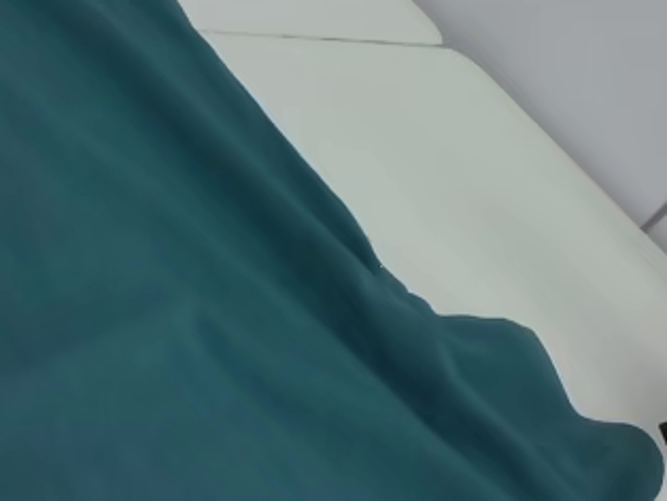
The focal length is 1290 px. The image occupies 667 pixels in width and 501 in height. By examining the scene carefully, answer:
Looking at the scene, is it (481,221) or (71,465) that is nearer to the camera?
(71,465)

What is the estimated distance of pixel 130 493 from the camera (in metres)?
0.365

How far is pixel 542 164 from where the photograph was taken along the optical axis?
816mm

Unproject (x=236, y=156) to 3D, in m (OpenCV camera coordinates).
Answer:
(-0.040, -0.040, 0.537)

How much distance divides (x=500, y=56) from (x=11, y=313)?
567 millimetres

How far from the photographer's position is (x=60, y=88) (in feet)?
1.642

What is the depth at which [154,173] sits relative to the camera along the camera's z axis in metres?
0.498

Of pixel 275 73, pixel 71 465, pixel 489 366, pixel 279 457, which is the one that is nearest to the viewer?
pixel 71 465

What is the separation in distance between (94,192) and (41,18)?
0.351 ft

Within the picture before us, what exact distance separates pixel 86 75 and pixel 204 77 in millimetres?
75

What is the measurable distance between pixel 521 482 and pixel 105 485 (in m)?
0.181

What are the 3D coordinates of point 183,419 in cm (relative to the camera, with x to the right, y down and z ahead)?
(-4.7, 5.3, 40.3)

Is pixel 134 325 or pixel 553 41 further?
pixel 553 41

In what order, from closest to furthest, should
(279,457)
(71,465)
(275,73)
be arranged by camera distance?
1. (71,465)
2. (279,457)
3. (275,73)

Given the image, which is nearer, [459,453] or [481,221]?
[459,453]

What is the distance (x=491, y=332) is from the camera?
55.4 cm

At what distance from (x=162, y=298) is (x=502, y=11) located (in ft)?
1.668

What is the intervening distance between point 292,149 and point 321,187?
2.4 cm

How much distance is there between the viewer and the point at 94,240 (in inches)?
17.36

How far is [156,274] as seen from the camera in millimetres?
450

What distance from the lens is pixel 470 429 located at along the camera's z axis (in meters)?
0.488

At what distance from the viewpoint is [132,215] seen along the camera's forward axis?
0.467m

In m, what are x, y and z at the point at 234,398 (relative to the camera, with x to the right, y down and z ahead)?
(-0.033, 0.049, 0.428)
